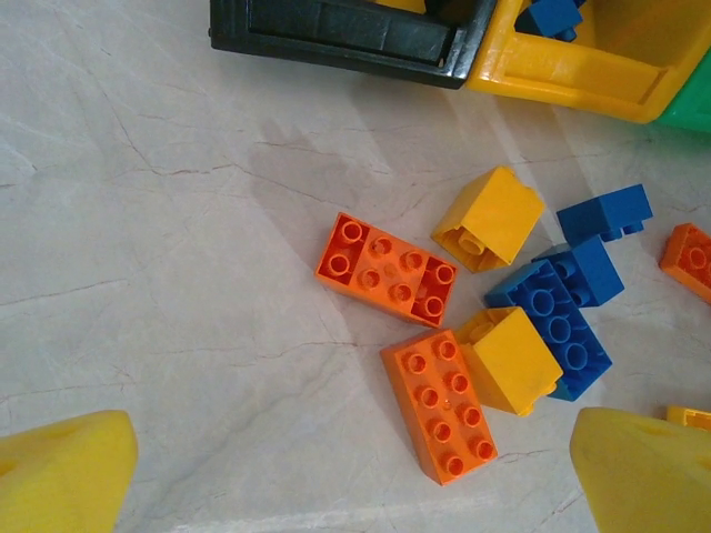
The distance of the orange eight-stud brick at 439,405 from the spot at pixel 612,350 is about five inches.
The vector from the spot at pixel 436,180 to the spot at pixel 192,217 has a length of five inches.
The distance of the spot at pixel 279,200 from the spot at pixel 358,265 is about two inches.
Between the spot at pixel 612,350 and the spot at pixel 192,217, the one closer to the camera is the spot at pixel 192,217.
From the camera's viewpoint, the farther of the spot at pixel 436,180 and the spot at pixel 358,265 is the spot at pixel 436,180.
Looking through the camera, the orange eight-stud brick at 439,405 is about eight inches away.
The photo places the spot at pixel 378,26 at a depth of eight inches.
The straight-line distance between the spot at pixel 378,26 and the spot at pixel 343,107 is two inches.
